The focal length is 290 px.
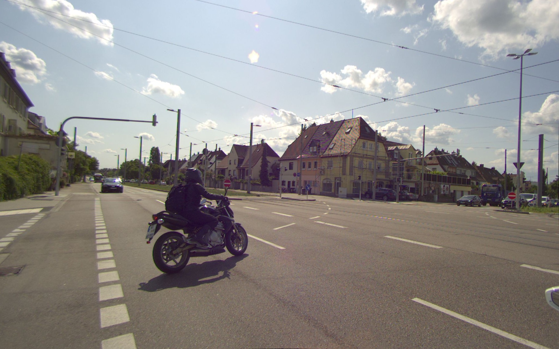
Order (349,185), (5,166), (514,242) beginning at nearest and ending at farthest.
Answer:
(514,242) < (5,166) < (349,185)

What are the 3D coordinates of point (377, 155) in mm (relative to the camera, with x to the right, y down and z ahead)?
(15604, -3314, 46888)

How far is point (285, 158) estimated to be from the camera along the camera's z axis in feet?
183

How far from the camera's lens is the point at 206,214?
5004 mm

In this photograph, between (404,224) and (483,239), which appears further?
(404,224)

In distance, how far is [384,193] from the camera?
3930 centimetres

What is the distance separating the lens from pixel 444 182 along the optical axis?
162ft

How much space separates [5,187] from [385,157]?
151 ft

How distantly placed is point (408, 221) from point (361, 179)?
110 ft

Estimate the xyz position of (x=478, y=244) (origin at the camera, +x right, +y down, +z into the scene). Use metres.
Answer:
(4.88, 1.62, 7.10)

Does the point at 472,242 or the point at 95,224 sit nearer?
the point at 472,242

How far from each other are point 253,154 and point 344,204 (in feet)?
170

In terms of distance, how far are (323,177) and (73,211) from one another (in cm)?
3887

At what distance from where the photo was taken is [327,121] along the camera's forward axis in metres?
53.6

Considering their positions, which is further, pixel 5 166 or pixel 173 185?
pixel 5 166

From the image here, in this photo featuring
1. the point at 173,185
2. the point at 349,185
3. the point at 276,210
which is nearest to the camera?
the point at 173,185

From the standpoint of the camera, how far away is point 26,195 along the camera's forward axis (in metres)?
16.0

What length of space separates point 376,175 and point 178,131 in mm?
31333

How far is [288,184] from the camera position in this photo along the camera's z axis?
55.2m

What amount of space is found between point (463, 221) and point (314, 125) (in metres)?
45.2

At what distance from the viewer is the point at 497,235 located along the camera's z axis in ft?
29.4

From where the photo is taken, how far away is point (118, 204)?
1413 centimetres

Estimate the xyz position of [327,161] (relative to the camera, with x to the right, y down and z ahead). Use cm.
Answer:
(751, -230, 4646)
